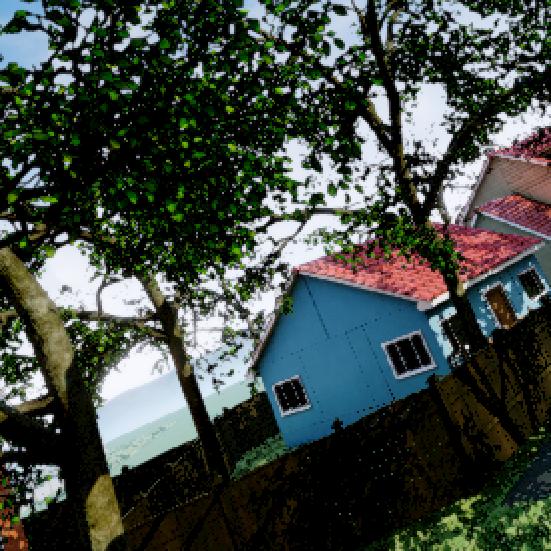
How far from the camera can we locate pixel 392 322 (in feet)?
81.0

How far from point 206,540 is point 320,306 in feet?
41.8

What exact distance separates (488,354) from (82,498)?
11.9 metres

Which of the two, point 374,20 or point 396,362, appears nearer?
point 374,20

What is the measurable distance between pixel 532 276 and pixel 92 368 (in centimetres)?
1945

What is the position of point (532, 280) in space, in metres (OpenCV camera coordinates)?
(11.97, 0.09, 29.23)

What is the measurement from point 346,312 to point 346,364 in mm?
2166

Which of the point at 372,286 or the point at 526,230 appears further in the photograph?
the point at 526,230

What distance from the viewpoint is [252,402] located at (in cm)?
3633

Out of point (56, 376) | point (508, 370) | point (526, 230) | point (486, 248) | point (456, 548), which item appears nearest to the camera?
point (56, 376)

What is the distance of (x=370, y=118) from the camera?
18.1 m

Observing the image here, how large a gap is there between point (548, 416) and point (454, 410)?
3965mm

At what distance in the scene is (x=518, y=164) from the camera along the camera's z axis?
37473mm

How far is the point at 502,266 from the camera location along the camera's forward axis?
26.7 meters

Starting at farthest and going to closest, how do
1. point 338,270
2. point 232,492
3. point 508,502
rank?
point 338,270, point 232,492, point 508,502

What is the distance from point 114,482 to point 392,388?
39.4ft

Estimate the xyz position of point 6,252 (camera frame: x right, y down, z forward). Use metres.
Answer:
(-3.20, -0.38, 8.22)

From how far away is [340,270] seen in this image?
26.3 m

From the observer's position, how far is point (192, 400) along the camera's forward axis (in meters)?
19.1

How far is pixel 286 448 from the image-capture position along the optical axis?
31011 millimetres

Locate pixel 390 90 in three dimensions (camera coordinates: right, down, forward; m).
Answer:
(3.37, -5.40, 17.68)

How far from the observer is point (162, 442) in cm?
6985
